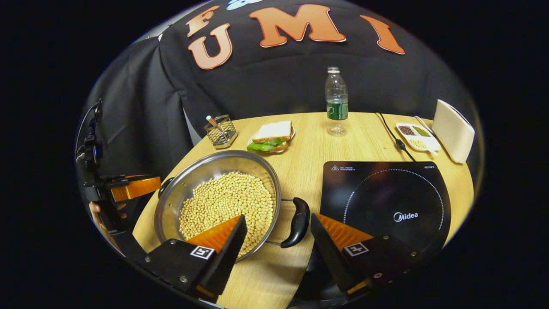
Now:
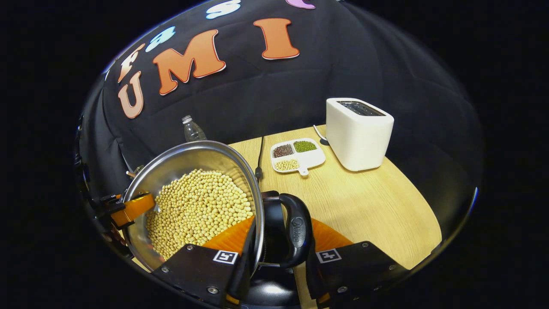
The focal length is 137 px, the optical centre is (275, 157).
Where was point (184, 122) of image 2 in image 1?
[330, 71]
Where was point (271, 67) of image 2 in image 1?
[384, 55]
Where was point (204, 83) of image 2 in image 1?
[318, 47]
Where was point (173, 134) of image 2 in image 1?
[268, 91]
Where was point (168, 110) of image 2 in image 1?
[267, 63]
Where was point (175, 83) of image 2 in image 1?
[284, 39]
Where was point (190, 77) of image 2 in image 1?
[305, 37]
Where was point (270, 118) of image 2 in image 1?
[380, 99]
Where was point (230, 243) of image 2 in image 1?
on the gripper
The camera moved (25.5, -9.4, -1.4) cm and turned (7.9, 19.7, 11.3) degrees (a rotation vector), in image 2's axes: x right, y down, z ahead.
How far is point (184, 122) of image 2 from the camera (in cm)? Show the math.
Match in image 1: (330, 71)
Lens distortion: too large to triangulate
Estimated depth ≈ 31.5 cm
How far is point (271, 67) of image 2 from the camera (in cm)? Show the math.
Match in image 1: (384, 55)
Lens distortion: too large to triangulate
Estimated depth ≈ 44.3 cm
